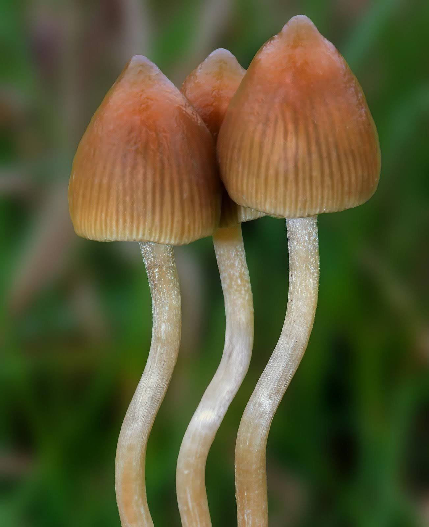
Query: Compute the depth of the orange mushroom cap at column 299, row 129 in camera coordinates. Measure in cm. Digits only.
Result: 6.3
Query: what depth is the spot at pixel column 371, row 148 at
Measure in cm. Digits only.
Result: 6.5
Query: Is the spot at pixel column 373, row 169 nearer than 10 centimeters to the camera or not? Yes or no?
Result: yes
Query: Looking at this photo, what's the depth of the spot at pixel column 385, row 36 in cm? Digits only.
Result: 9.4
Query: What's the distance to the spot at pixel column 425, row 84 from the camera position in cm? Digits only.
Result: 9.4
